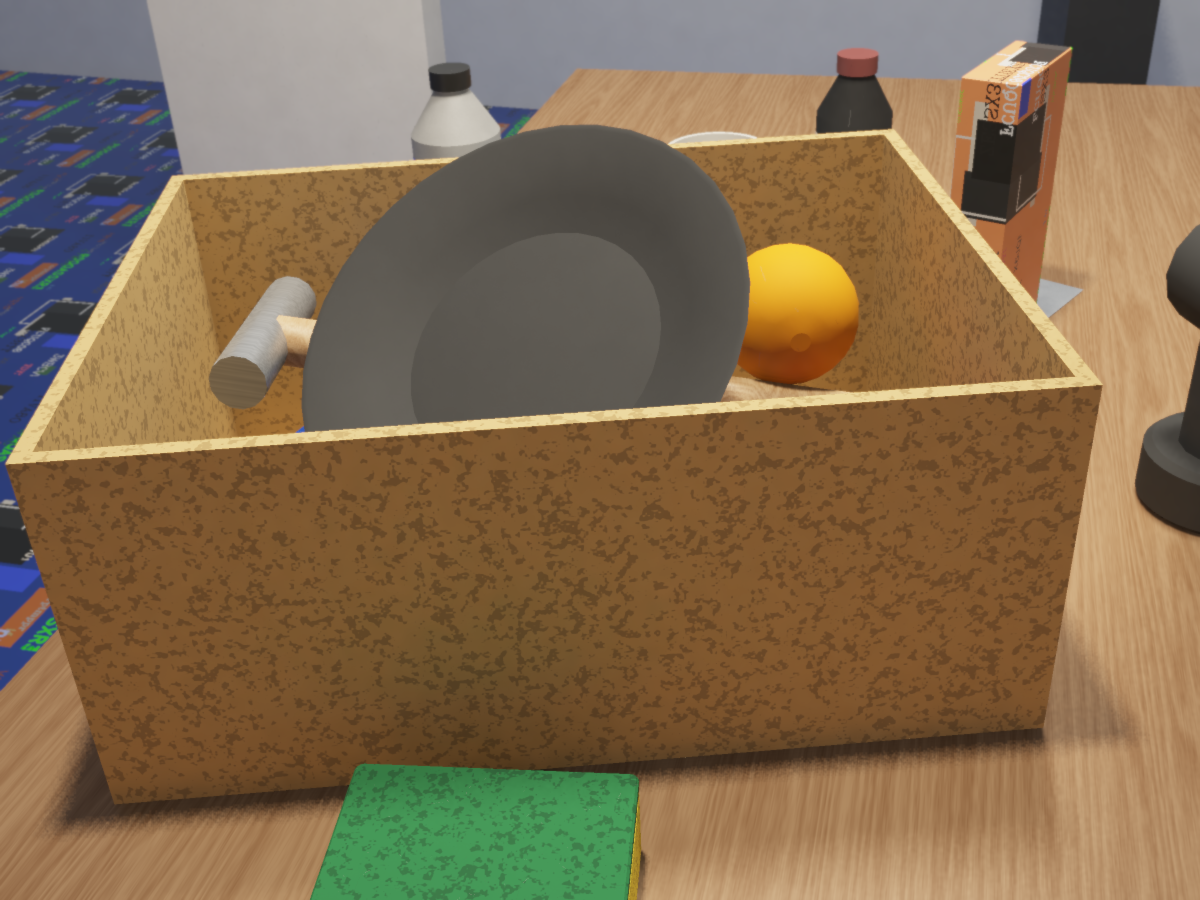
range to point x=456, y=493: 50.2 cm
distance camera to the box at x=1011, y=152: 79.8 cm
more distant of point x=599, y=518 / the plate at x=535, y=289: the plate at x=535, y=289
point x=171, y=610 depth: 52.1 cm
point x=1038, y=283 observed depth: 91.8 cm
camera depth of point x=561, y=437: 49.3 cm
